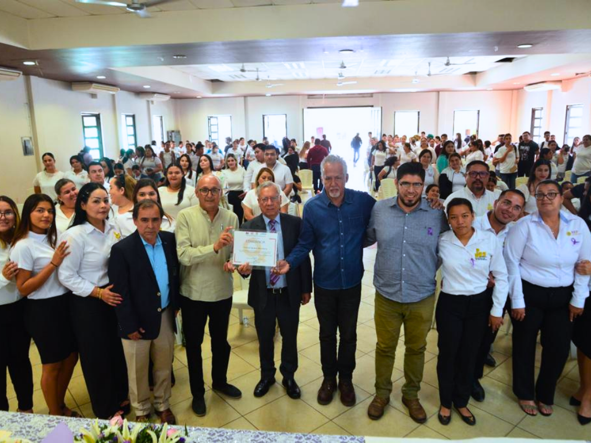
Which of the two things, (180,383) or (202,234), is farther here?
(180,383)

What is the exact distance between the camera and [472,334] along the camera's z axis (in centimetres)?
289

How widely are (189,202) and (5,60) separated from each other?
587cm

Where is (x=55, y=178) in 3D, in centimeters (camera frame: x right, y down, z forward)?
(-375, -67, 671)

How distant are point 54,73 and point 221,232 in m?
8.80

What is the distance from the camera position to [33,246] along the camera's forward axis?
8.58ft

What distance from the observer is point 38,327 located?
8.70 ft

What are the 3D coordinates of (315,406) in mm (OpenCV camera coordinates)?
(151, 1360, 3175)

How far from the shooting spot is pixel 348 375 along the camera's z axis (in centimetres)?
323

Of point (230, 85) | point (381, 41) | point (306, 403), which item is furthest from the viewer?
point (230, 85)

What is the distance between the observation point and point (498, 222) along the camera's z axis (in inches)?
125

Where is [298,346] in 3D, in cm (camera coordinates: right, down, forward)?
(3, 119, 410)

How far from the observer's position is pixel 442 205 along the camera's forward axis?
113 inches

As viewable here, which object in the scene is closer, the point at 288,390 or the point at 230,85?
the point at 288,390

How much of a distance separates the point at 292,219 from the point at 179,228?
79 centimetres

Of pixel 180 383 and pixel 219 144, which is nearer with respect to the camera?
pixel 180 383

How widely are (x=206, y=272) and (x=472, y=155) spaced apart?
8343 millimetres

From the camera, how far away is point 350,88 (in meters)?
17.7

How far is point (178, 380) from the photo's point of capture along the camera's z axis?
3.57m

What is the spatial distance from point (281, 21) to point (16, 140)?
732 centimetres

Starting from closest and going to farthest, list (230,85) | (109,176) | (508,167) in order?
1. (109,176)
2. (508,167)
3. (230,85)

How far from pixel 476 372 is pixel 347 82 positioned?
15.4m

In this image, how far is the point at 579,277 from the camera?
286 centimetres
